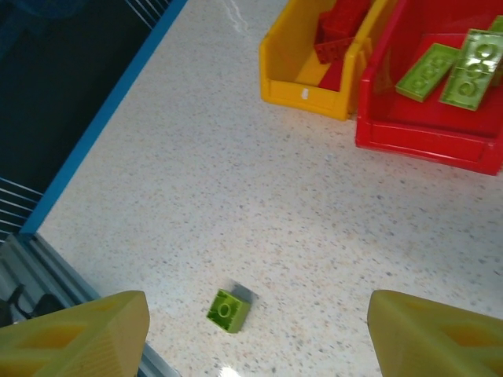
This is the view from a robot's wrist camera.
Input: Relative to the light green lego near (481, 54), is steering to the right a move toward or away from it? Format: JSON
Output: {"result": "toward"}
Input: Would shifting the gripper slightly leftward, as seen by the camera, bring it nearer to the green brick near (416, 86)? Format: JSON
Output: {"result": "no"}
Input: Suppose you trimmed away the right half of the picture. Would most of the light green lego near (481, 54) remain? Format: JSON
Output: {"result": "no"}
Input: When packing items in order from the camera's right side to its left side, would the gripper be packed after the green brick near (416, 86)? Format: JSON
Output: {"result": "yes"}
